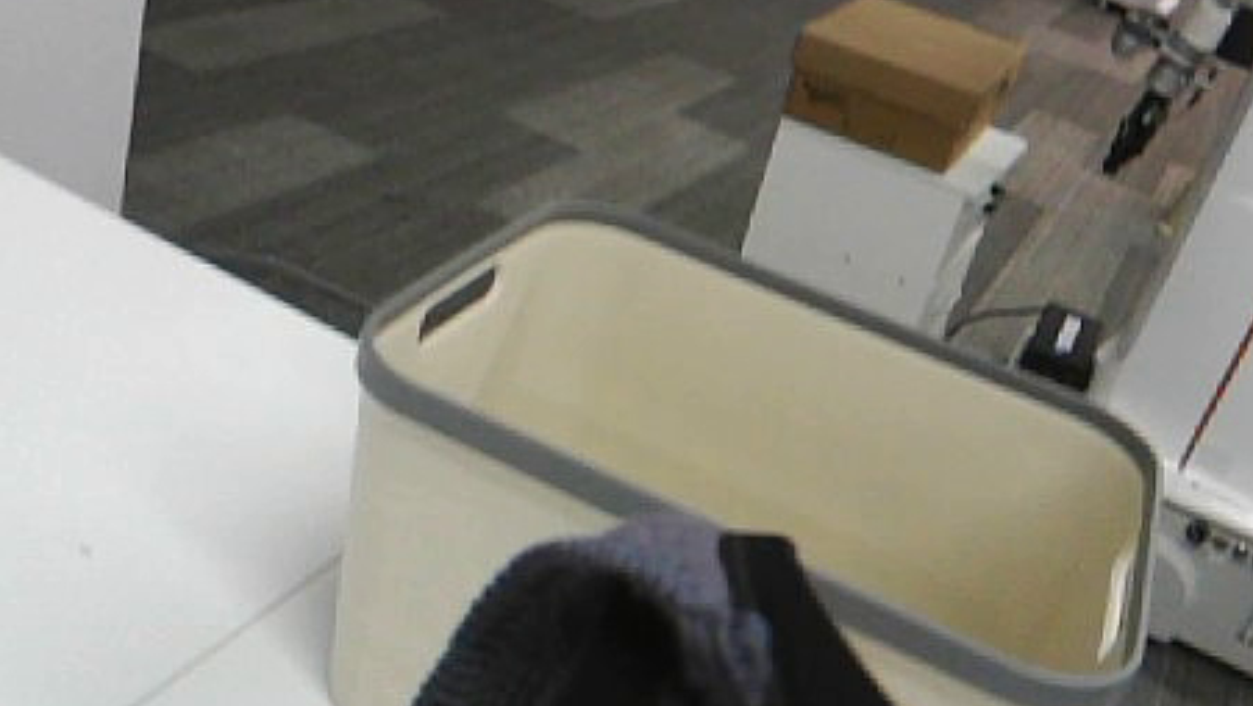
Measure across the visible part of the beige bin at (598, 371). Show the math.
Actual size ≈ 35.8 cm
Edges: (357, 453), (1145, 560)
Size in the image = √((1145 - 357)² + (560 - 453)²) = 795 px
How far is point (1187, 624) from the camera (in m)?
2.207
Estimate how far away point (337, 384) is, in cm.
91.6
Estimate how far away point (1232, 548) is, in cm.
213.4
